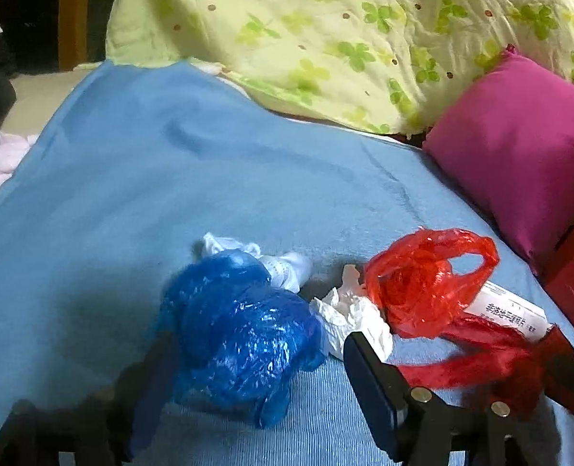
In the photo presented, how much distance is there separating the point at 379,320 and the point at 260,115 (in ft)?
1.339

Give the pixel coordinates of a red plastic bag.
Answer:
(428, 286)

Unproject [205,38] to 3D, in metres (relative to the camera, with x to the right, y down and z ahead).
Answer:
(-0.175, -0.461, 0.557)

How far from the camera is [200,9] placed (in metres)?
0.505

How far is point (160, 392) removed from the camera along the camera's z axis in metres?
0.078

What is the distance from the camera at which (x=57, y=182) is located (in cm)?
25.5

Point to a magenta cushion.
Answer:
(534,147)

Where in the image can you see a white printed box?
(510, 310)

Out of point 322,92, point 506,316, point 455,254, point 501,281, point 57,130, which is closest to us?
point 455,254

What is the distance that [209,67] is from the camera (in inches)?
18.21

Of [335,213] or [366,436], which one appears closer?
[366,436]

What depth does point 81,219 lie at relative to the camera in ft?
0.729

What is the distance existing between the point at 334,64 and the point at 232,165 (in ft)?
1.616

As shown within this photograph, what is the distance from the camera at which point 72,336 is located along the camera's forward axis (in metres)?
0.142

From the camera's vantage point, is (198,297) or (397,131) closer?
(198,297)

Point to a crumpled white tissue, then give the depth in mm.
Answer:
(351, 315), 151 mm

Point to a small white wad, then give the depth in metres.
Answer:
[289,267], 0.182 metres

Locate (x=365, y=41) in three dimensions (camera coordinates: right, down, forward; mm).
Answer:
(220, -515, 644)

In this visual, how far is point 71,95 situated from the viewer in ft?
1.106

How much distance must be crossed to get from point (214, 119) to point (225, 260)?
0.311 m

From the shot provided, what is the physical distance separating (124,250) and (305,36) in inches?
27.37

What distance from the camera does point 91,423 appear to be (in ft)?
0.167

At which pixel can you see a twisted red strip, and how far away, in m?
(488, 367), 0.162 m
